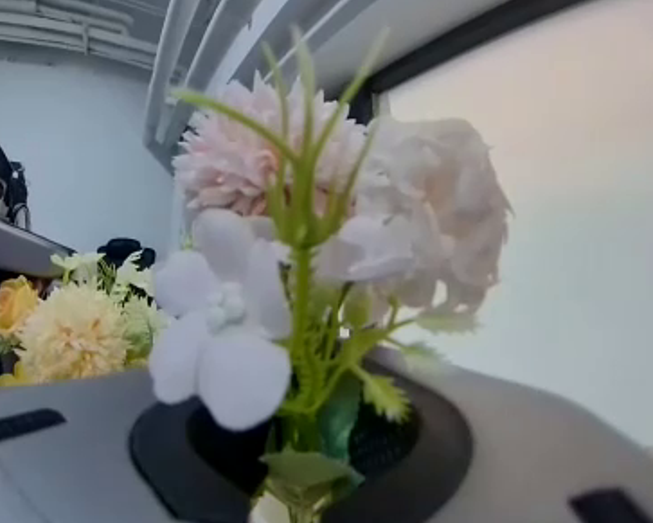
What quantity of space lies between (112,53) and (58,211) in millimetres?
1524

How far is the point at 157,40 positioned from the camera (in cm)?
167.5

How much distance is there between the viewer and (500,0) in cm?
51.9

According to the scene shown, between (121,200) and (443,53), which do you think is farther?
(121,200)

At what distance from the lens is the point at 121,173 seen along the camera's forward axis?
2017 mm

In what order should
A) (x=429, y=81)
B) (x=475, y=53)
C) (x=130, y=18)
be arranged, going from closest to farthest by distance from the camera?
1. (x=475, y=53)
2. (x=429, y=81)
3. (x=130, y=18)

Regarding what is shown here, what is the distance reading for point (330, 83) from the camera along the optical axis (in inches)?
41.18

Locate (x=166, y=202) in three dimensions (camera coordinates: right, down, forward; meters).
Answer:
(-1.540, -0.530, 2.307)

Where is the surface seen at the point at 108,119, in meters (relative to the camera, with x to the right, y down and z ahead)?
(-2.051, -1.260, 1.855)

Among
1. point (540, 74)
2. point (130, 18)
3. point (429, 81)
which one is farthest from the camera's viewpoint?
point (130, 18)

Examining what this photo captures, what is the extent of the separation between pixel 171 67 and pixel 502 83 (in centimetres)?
156.3

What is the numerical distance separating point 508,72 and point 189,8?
1.221 m

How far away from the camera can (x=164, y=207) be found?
2301mm

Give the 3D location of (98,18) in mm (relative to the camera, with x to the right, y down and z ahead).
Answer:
(-1990, -2022, 1280)

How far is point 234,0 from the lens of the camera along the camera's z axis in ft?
2.336

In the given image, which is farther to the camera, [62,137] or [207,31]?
[62,137]

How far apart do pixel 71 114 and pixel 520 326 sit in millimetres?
3363

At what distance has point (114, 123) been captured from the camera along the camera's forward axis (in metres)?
1.893

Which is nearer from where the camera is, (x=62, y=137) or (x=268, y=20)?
(x=268, y=20)

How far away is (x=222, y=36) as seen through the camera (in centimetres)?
90.4

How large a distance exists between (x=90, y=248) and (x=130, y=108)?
1.399m

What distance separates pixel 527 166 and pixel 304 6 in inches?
40.07

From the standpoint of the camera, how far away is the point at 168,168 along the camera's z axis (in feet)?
7.491
